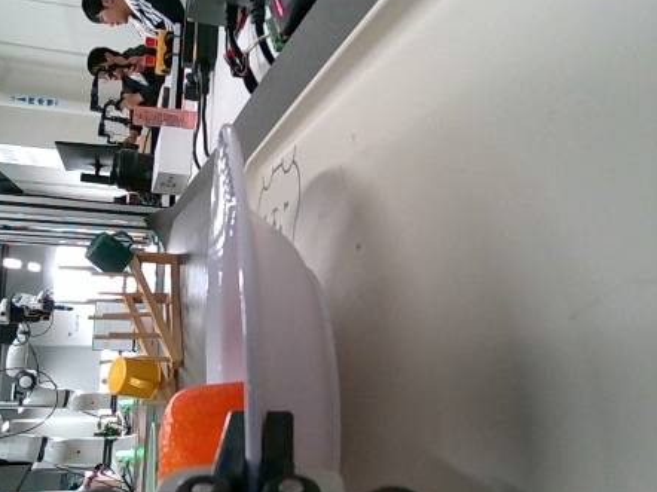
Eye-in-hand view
how far away is the surface at (552,375) from the camera in this shot
About 13.0 cm.

quick q: the surface at (205,415) under 50 cm from the cam? Yes or no?
Yes.

which of the surface at (283,246) and the surface at (192,107) does the camera see from farther away
The surface at (192,107) sits farther back.

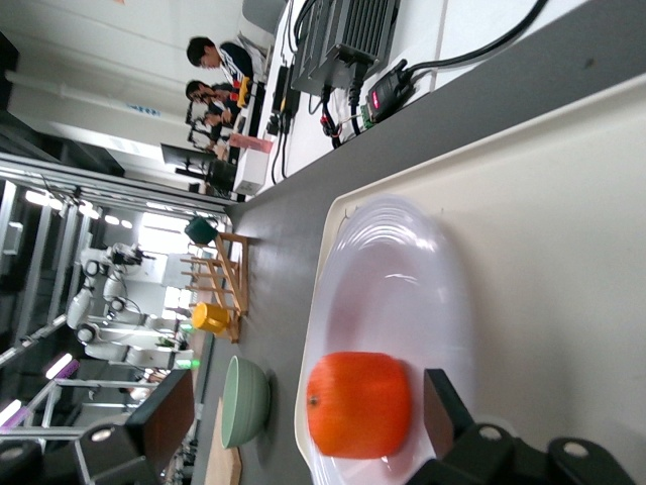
how far away is the surface at (155,461) from the camera in this shot
About 12.0 cm.

quick q: the surface at (254,216) under 250 cm from the cam? Yes or no?
Yes.

which of the surface at (249,179) and the surface at (454,68) does the camera see from farther away
The surface at (249,179) sits farther back.

